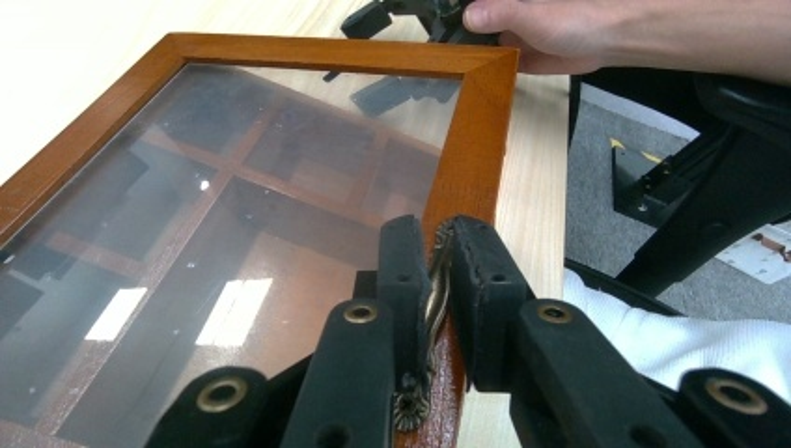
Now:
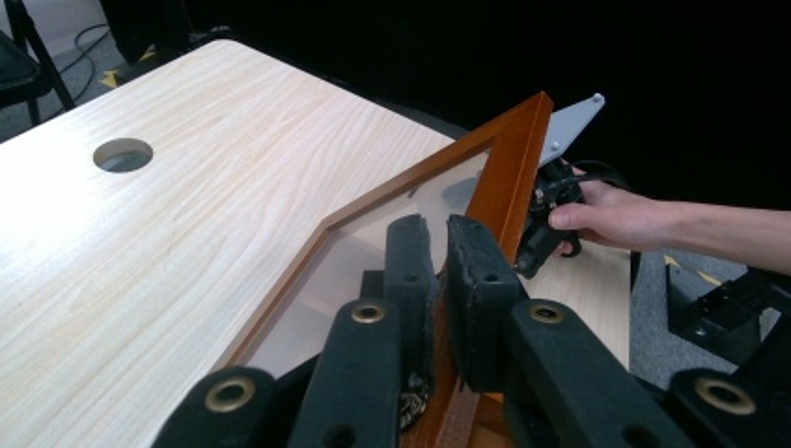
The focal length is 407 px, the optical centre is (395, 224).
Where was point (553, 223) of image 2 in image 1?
[469, 22]
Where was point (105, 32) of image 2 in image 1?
out of view
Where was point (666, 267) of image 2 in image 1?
[612, 150]
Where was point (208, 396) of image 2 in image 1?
on the gripper
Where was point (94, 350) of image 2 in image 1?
out of view
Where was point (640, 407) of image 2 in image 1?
on the gripper
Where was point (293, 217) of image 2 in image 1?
[137, 56]
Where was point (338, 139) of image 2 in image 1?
out of view
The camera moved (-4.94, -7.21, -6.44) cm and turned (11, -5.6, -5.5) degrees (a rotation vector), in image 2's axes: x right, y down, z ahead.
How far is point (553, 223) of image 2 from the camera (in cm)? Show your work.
Match in image 1: (469, 22)
Lens distortion: small
Without the rotation = (469, 22) rotated by (-11, 5.6, 5.5) degrees = (519, 118)
Disparity in y = 118 − 223 = -105 px
Pixels from centre = 118 − 224 = -106 px
Depth = (focal length × move down − pixels from centre × move ahead) / disparity = (407 × (-7.21) − (-106) × (-6.44)) / (-105) = (-2934.47 − 682.64) / (-105) = -3617.11 / (-105) = 34.4 cm
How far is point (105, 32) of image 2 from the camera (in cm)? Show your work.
Match in image 1: out of view, so can't triangulate
Estimated depth ≈ 173.6 cm
